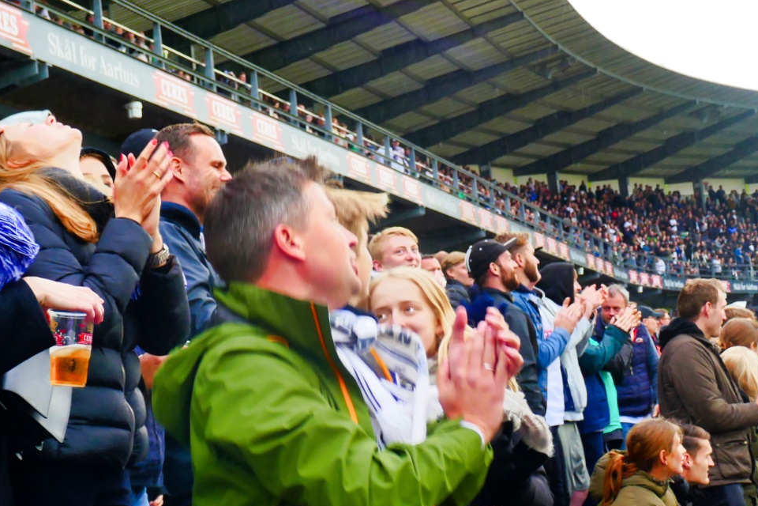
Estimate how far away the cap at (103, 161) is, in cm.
535.0
